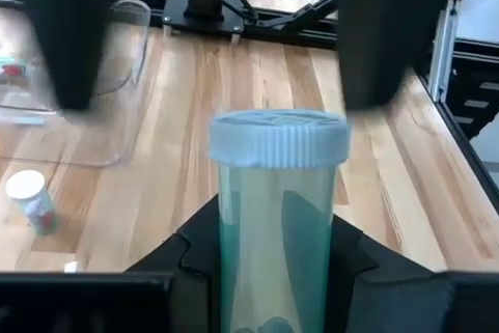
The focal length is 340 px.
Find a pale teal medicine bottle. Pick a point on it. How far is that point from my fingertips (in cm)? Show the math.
Where the fingertips would meet: pixel (263, 207), depth ≈ 11.0 cm
Pale teal medicine bottle: pixel (277, 147), depth ≈ 6.5 cm
Ahead = object depth - fingertip depth = 6.5 - 11.0 = -4.5 cm
Right of the fingertips ≈ -0.1 cm
Down from the fingertips ≈ -1.9 cm
Total distance = sqrt(ahead^2 + right^2 + down^2) = sqrt((-4.5)^2 + (-0.1)^2 + (-1.9)^2) = 4.9 cm
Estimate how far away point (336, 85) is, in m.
0.502
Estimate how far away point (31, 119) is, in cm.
37.4
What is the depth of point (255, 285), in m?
0.069
